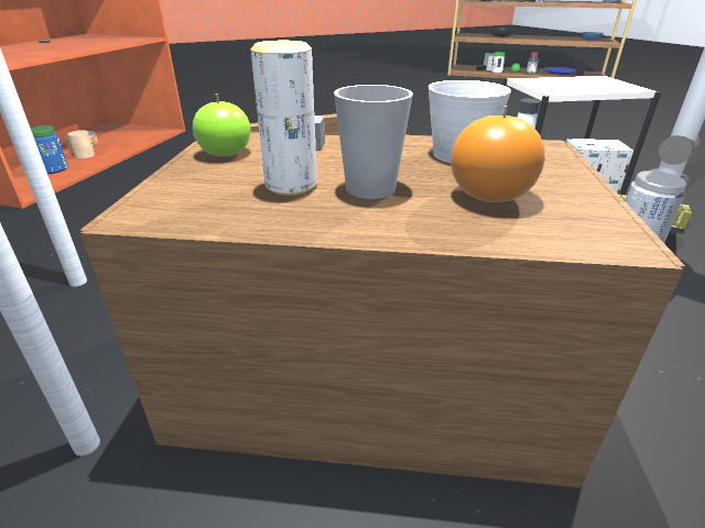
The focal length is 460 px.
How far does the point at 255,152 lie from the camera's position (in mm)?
561

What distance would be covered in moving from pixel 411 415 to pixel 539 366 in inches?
5.29

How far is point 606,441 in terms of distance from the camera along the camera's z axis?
54.3 centimetres

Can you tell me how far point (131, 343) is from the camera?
1.479 feet

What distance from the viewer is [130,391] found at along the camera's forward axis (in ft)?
1.989

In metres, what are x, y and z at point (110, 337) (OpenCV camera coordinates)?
(-0.368, 0.111, 0.696)

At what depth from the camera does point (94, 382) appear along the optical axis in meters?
0.619

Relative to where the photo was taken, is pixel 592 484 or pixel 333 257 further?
pixel 592 484

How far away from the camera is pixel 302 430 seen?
49.4cm

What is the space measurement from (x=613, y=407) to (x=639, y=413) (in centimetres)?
20.3

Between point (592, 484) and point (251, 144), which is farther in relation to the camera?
point (251, 144)

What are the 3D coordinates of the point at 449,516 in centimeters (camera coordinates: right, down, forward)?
(10.0, 25.9, 46.8)

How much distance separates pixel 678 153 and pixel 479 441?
102.8cm

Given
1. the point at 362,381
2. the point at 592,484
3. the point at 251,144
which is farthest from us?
the point at 251,144

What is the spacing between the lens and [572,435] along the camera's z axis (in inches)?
17.77

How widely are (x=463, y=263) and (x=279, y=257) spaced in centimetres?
14.9

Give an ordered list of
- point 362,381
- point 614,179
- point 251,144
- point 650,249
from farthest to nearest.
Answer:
point 614,179
point 251,144
point 362,381
point 650,249

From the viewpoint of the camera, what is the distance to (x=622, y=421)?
567mm

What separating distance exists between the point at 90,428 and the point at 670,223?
3.261 feet

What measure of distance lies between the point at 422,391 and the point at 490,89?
0.355 m

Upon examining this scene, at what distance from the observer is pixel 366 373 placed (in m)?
0.437

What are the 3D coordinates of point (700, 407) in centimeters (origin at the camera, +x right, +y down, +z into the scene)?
(44.6, 18.4, 58.7)

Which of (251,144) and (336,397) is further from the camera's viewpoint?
(251,144)
